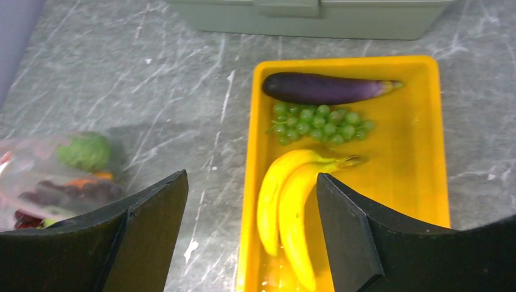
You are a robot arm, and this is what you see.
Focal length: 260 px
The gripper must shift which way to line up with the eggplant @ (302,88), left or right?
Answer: Right.
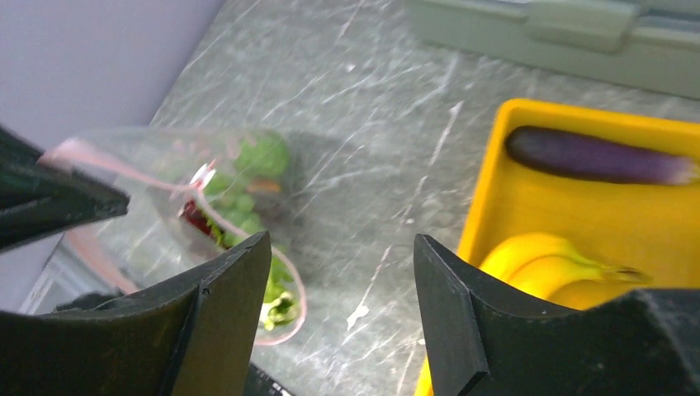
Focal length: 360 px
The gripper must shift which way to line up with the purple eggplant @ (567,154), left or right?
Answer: Right.
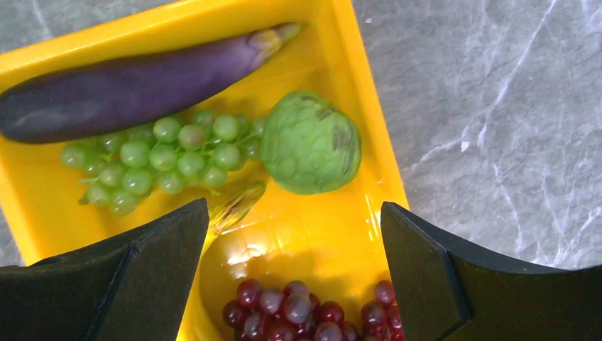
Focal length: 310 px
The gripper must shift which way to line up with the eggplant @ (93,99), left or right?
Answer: Left.
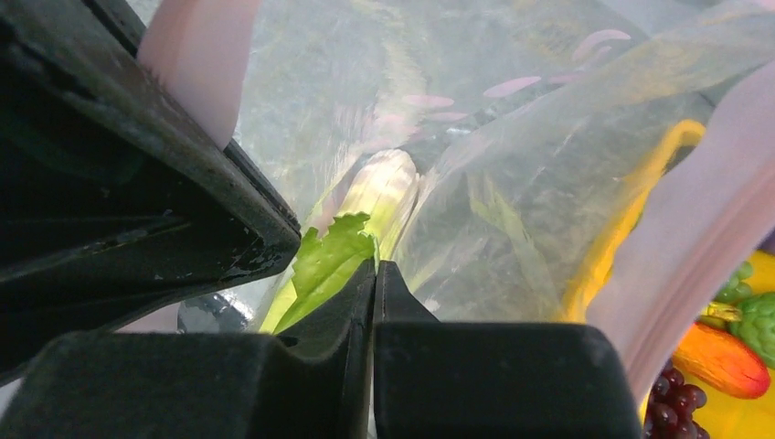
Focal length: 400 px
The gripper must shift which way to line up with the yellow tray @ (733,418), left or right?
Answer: Right.
